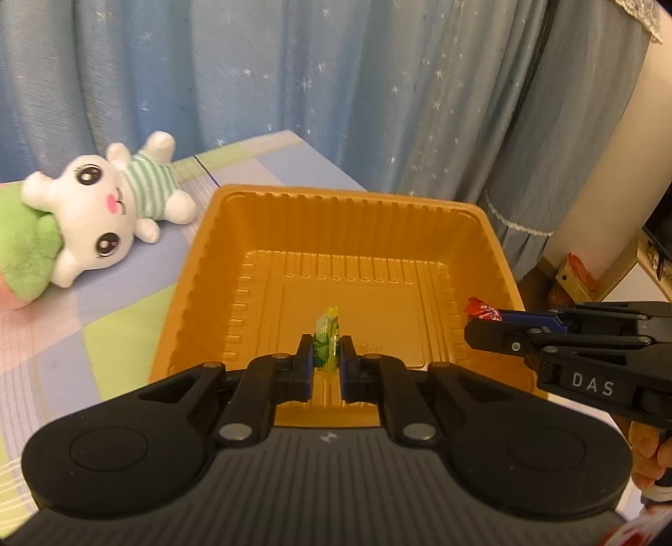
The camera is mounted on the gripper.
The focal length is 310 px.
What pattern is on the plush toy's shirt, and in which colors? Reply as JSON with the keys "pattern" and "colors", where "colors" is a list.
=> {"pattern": "stripes", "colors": ["green", "white"]}
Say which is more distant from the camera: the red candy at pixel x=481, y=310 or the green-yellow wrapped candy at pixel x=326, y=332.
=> The red candy.
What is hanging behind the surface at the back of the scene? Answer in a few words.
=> Blue curtains
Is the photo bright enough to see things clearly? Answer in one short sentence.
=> Yes, the scene is lit well enough to see things clearly.
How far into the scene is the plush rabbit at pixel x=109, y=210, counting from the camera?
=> About 25.3 centimetres.
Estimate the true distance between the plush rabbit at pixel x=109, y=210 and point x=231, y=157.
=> About 23.5 centimetres.
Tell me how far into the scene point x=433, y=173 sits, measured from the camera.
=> About 110.9 centimetres.
